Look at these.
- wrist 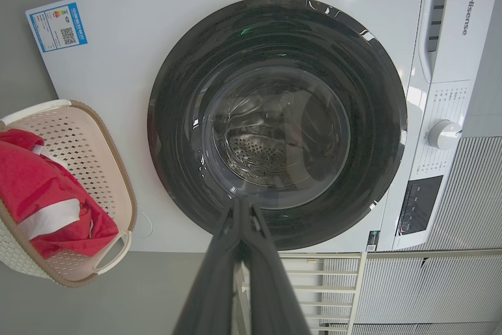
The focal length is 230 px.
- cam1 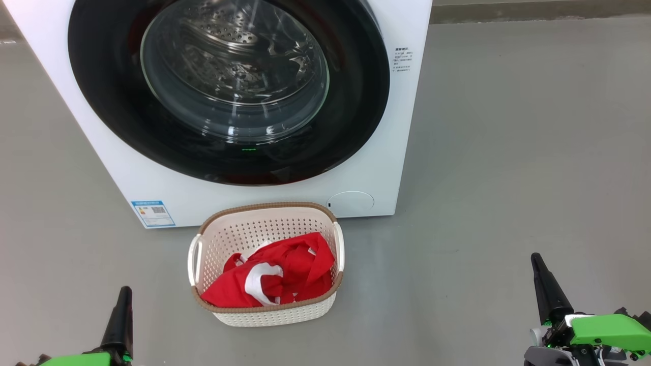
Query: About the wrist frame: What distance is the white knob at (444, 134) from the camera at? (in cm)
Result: 38.1 centimeters
